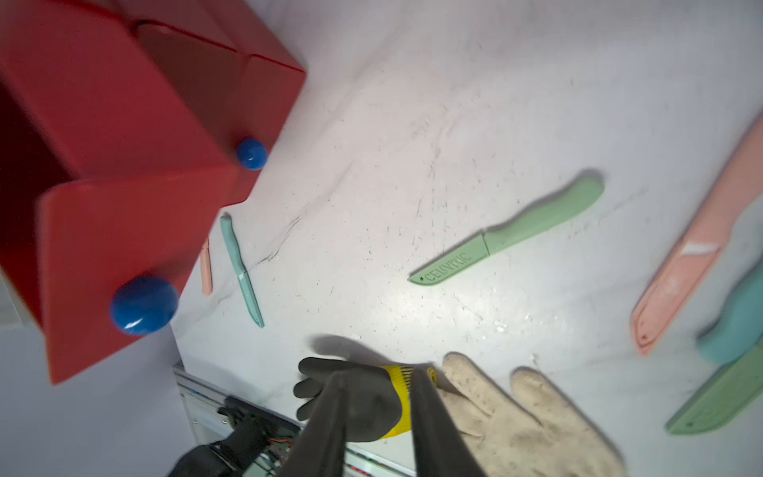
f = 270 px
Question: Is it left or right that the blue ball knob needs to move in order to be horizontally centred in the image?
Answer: right

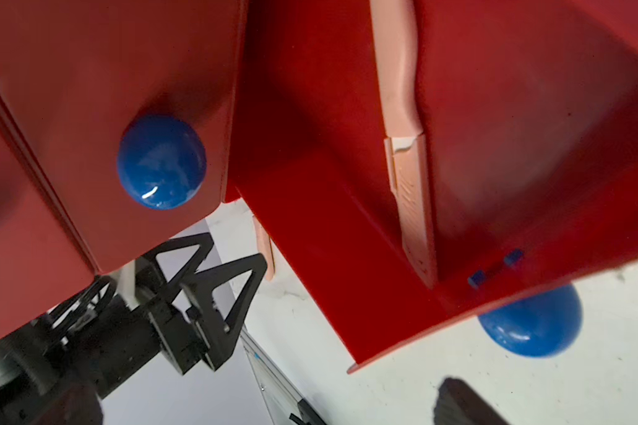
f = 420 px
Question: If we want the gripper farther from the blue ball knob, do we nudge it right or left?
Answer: left

